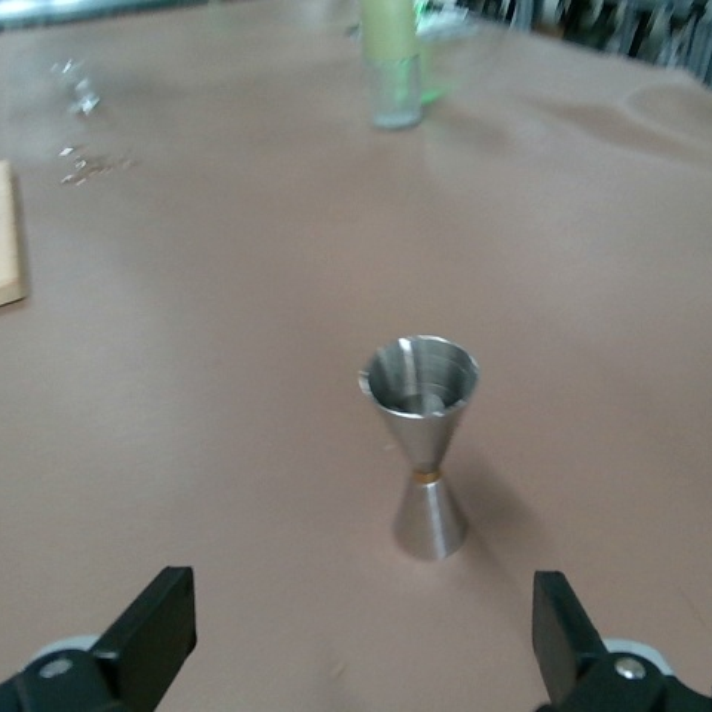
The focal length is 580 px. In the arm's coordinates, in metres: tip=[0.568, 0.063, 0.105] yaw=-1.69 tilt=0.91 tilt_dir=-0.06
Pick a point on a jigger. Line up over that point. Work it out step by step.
Jigger: pixel (419, 378)
Spot straight below the gripper: (403, 708)
Gap right in the picture ≈ 0.016 m
Gap up in the picture ≈ 0.104 m
Picture right, in the arm's axes = (cos(yaw), sin(yaw)) = (cos(-1.69), sin(-1.69)) = (-0.119, -0.993)
Picture up, in the arm's axes = (-sin(yaw), cos(yaw)) = (0.993, -0.119)
Move = gap right * picture right + gap up * picture up = 0.016 * (-0.119, -0.993) + 0.104 * (0.993, -0.119) = (0.101, -0.028) m
New position = tip + move = (0.568, 0.063) + (0.101, -0.028) = (0.669, 0.035) m
Distance to move = sqrt(0.101^2 + (-0.028)^2) = 0.105 m
Lined up before the move (within 0.02 m)? 0.105 >= 0.02, so no
